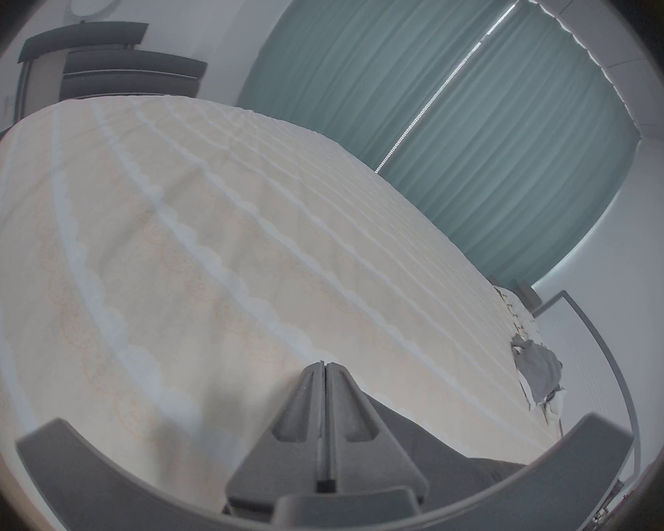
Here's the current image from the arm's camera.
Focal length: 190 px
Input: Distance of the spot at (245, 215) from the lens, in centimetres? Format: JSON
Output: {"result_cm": 17.5}
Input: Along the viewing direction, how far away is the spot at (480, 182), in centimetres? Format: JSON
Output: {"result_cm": 116.8}
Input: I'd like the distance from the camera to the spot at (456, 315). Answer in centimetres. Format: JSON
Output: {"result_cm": 32.7}
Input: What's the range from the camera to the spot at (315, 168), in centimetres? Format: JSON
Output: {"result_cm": 41.8}
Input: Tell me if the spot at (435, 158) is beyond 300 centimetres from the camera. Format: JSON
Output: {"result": false}
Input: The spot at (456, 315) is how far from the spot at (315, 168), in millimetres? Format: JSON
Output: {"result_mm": 433}
